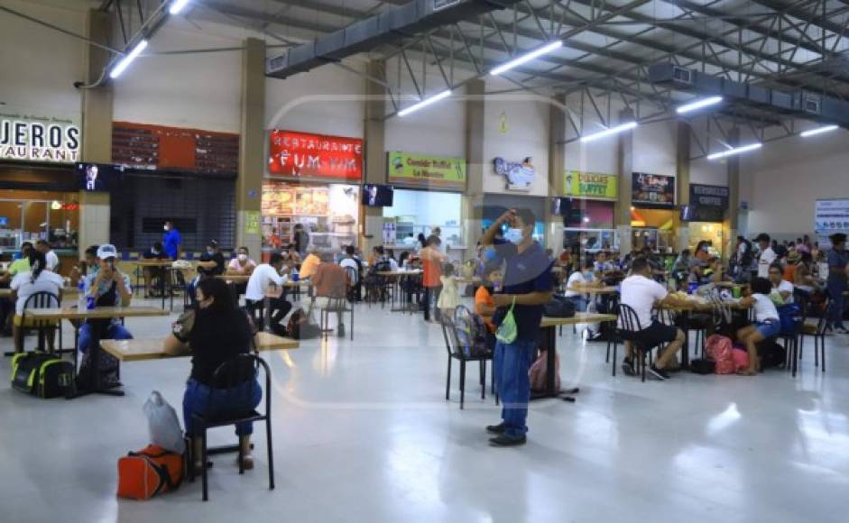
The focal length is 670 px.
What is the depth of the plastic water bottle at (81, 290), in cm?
635.2
